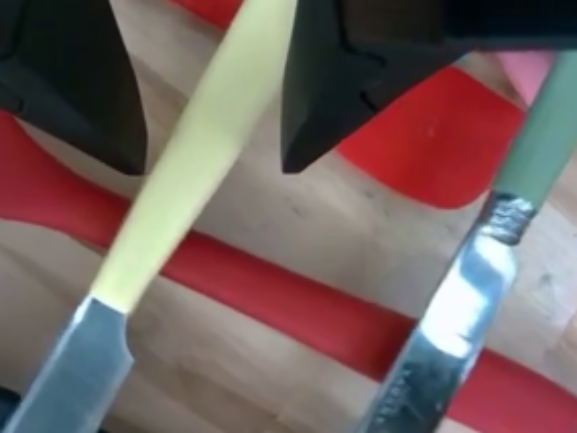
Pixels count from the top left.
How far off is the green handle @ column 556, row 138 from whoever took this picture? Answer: ~11.5 cm
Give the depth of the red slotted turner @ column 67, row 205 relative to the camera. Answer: ~10.3 cm
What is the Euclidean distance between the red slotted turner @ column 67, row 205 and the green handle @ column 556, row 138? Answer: ~11.2 cm
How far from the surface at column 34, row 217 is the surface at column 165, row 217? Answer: ~3.0 cm
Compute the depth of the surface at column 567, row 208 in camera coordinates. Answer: ~15.7 cm
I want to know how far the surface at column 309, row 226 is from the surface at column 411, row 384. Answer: ~4.7 cm
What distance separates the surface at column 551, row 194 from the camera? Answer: ~15.5 cm
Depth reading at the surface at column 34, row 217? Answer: ~10.0 cm
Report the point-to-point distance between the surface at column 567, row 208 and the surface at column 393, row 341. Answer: ~7.5 cm
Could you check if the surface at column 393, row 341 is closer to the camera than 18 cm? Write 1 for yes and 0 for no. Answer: 1
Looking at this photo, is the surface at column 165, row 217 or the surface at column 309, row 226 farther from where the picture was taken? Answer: the surface at column 309, row 226
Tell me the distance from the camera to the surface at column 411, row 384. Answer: ~11.1 cm
